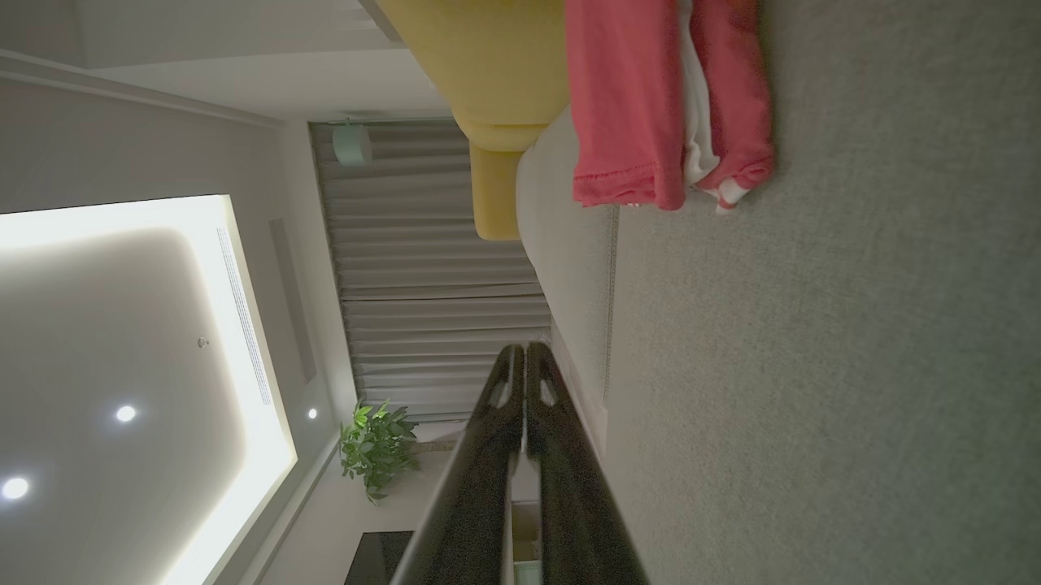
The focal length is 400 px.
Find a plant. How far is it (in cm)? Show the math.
Position in the image: (377, 439)
Edge pixels: (344, 475), (406, 420)
Span in the image = sqrt((406 - 344)^2 + (475 - 420)^2) = 83 px
True span ≈ 67.2 cm
Depth = focal length * true span / span in the image = 400 * 67.2 / 83 = 323.9 cm
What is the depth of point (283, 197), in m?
3.422
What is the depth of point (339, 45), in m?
1.520
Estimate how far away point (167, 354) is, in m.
2.357
